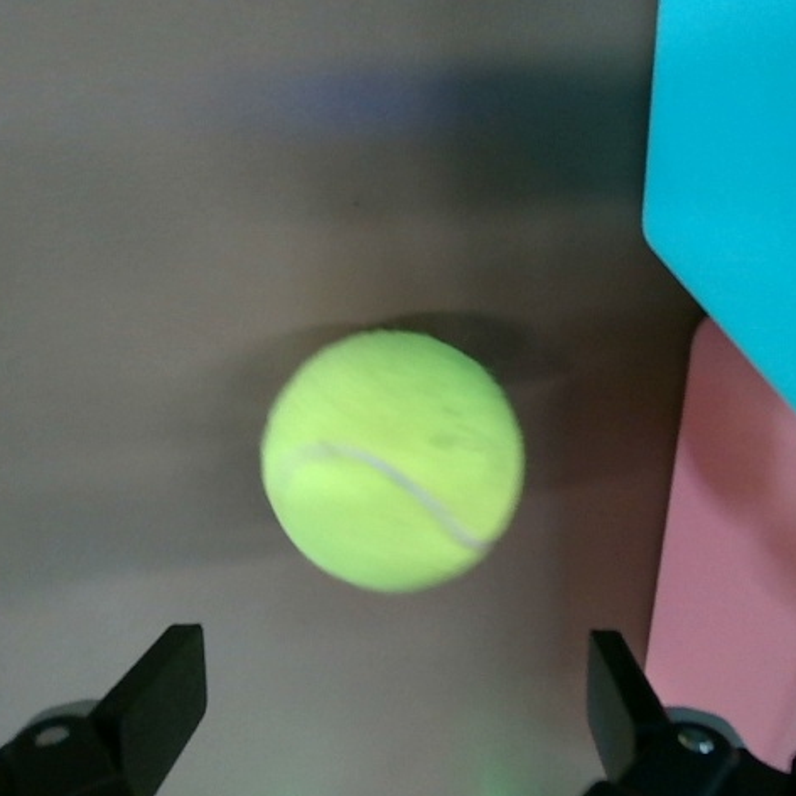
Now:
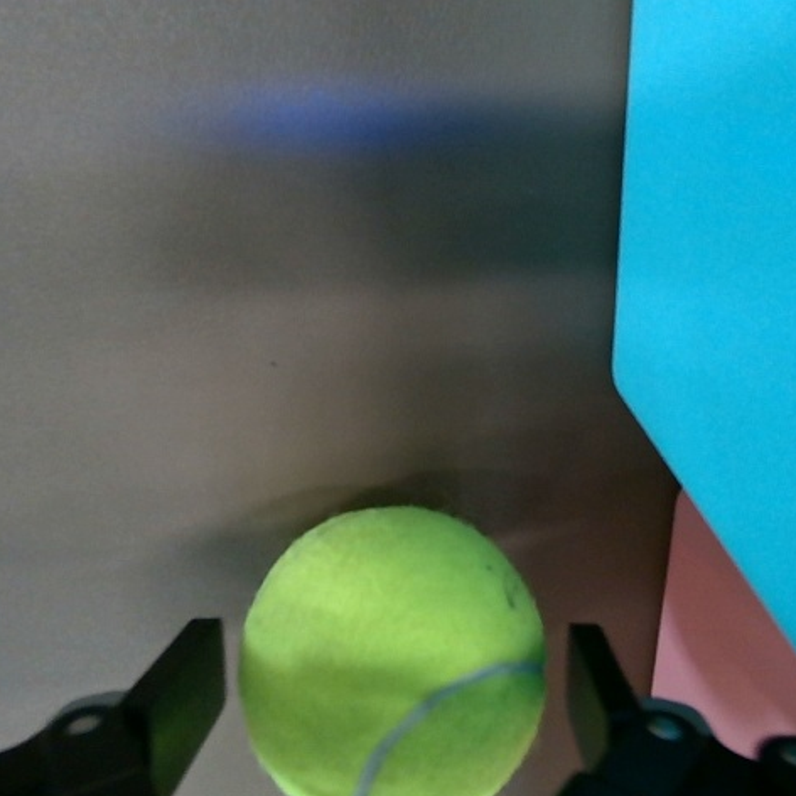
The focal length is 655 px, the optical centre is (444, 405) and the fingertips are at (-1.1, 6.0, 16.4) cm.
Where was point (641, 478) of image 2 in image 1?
[659, 317]
